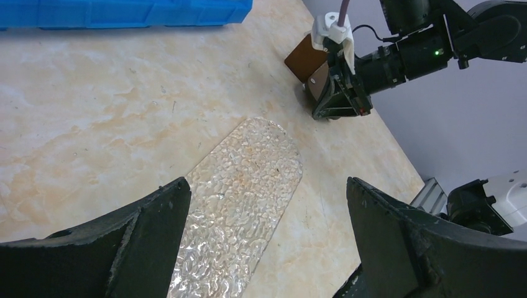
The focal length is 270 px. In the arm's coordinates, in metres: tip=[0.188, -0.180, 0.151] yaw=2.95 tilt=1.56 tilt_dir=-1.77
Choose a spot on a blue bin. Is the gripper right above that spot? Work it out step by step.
Blue bin: pixel (43, 13)
Spot straight below the gripper: (177, 253)
Gap right in the image ≈ -0.173 m
Gap up in the image ≈ 0.157 m
Image right, in the arm's axes = (cos(yaw), sin(yaw)) = (cos(2.95), sin(2.95)) = (-0.982, 0.190)
Image up, in the arm's axes = (-sin(yaw), cos(yaw)) = (-0.190, -0.982)
Move = gap right × image right + gap up × image up = -0.173 × (-0.982, 0.190) + 0.157 × (-0.190, -0.982) = (0.140, -0.187) m
New position = tip + move = (0.188, -0.180) + (0.140, -0.187) = (0.328, -0.367) m
Length of the move = √(0.140² + (-0.187)²) = 0.234 m
Lined up (within 0.02 m)? 0.234 ≥ 0.02, so no
